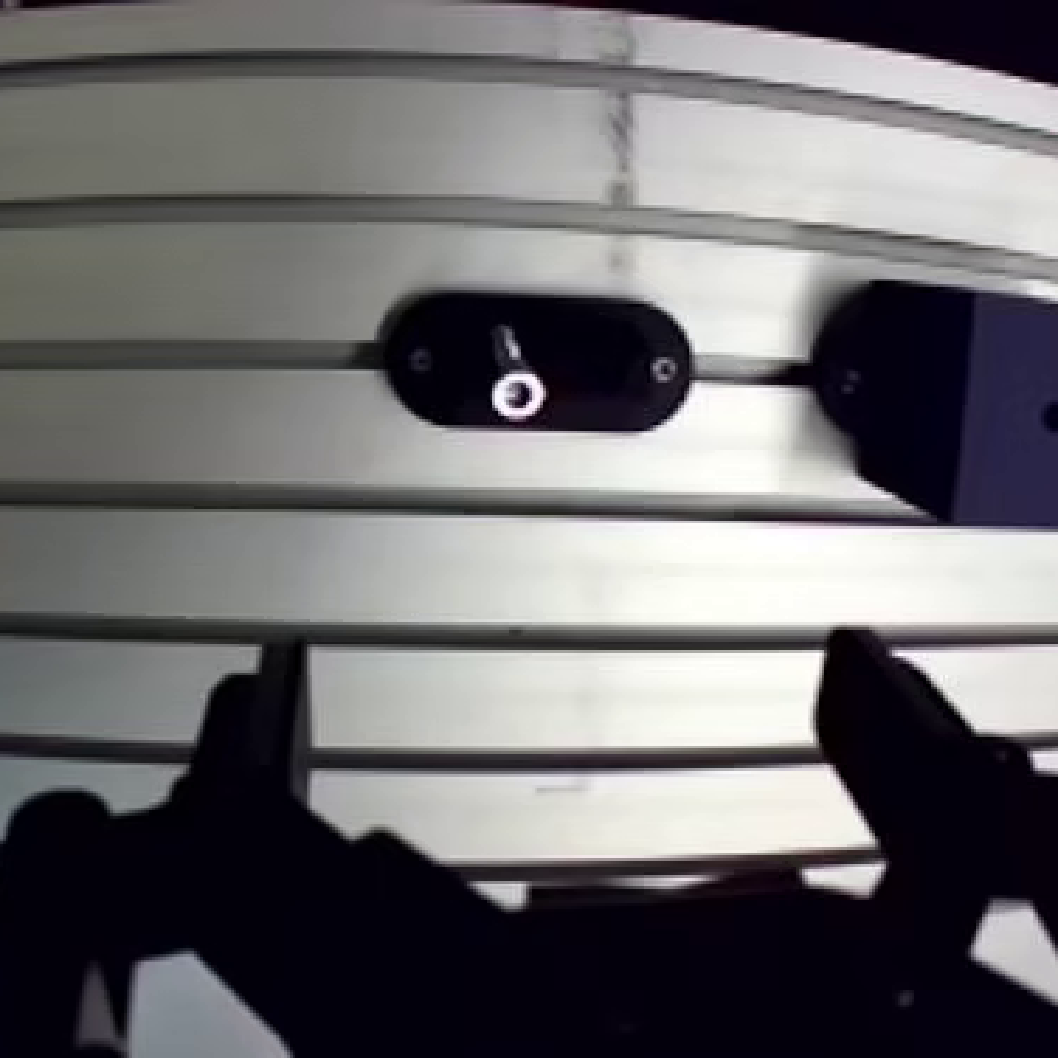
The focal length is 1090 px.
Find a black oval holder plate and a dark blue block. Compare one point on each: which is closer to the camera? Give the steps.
Black oval holder plate: pixel (600, 347), depth ≈ 34.9 cm
Dark blue block: pixel (974, 384), depth ≈ 29.5 cm
Comparison: 29.5 < 34.9
Answer: dark blue block
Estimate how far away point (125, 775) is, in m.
0.40
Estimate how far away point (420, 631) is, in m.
0.39
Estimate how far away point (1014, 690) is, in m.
0.40
